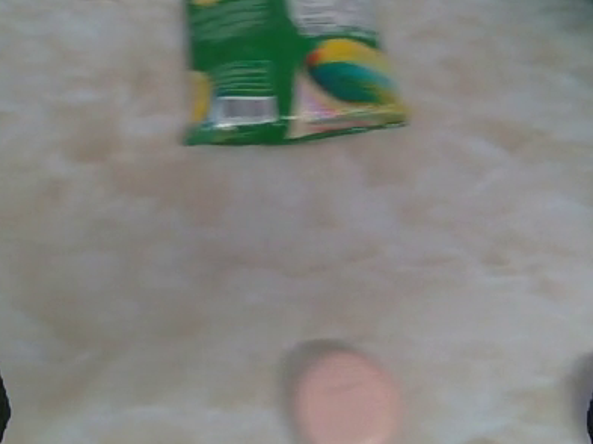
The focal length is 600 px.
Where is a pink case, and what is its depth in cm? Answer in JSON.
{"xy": [343, 405], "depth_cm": 26.3}
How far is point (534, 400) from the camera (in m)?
0.282
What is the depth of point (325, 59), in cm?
36.8
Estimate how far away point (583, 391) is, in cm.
28.4
